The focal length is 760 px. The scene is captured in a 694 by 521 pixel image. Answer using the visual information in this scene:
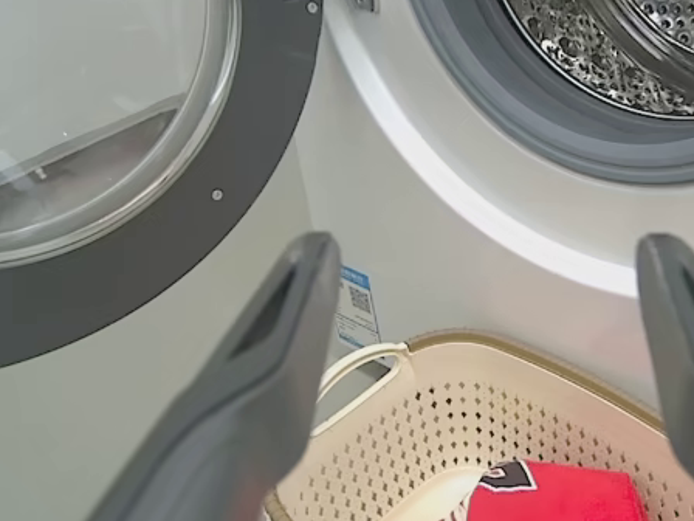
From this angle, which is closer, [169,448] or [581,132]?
[169,448]

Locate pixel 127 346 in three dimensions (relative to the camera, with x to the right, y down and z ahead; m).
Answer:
(-0.251, 0.099, 0.925)

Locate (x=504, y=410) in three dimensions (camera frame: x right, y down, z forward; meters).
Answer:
(0.132, 0.125, 0.624)

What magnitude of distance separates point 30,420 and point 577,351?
1.900ft

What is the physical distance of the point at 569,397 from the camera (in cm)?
56.8

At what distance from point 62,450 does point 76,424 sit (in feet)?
0.114

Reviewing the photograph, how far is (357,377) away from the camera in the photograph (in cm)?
63.5

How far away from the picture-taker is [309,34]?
1.811 ft

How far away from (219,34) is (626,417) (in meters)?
0.379

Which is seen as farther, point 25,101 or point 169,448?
point 25,101

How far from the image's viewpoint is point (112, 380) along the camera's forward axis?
2.874 feet

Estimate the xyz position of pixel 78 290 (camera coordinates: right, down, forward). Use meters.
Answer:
(-0.168, 0.019, 0.508)

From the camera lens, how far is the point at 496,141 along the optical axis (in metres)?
0.540

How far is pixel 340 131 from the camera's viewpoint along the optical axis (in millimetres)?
629

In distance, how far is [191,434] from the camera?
0.255 feet

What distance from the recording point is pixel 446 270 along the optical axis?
619 millimetres

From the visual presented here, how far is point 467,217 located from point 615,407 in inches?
7.06

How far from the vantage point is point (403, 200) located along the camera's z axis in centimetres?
61.4

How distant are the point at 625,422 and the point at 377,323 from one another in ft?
0.883

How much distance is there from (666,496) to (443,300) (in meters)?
0.235
